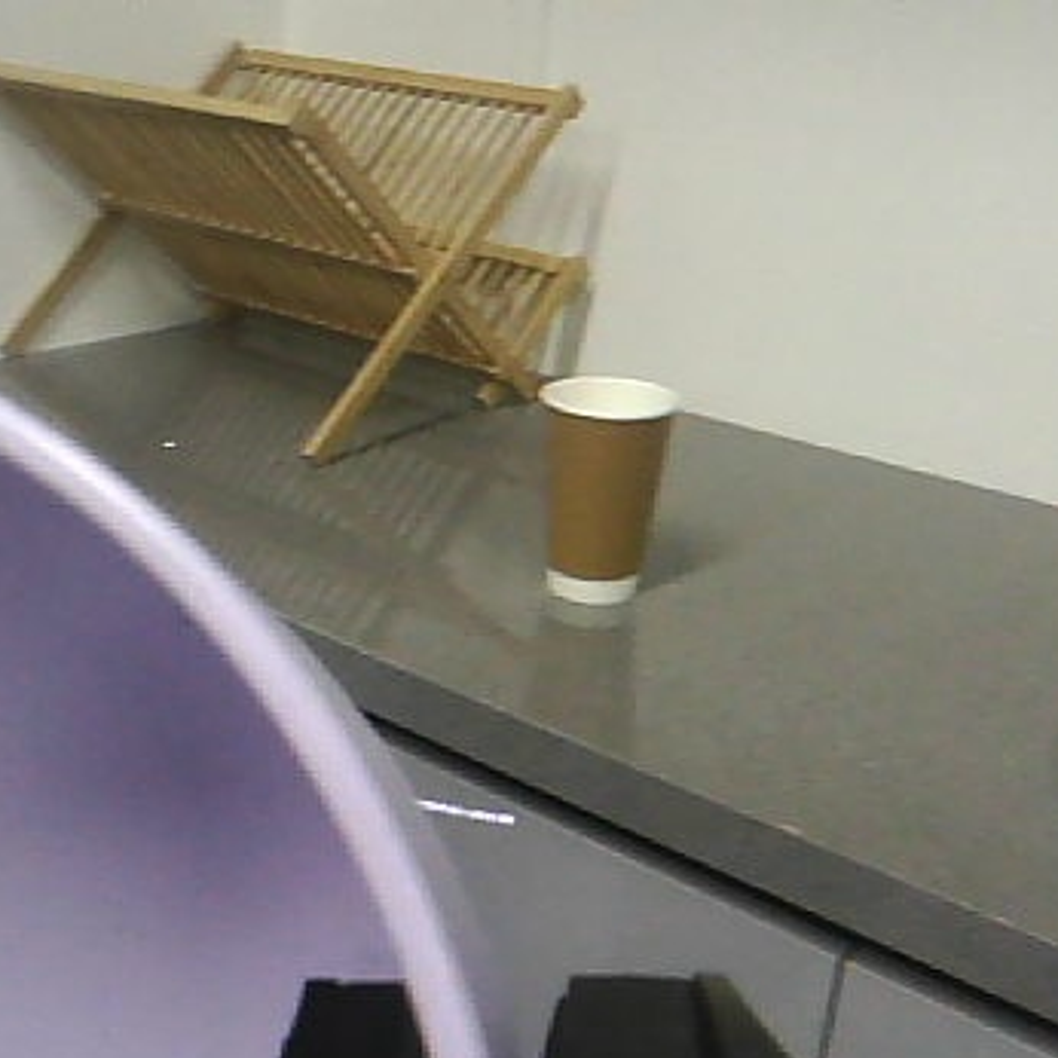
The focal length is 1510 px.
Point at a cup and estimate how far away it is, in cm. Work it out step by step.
Location: (606, 420)
Edge pixels: (610, 377), (610, 603)
Size in the image = 603 - 377 = 226 px
True size ~ 14.9 cm
Depth = focal length * true size / size in the image = 1510 * 14.9 / 226 = 99.6 cm
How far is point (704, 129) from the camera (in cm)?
134.3
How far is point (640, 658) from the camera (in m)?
0.925
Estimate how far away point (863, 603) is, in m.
1.026
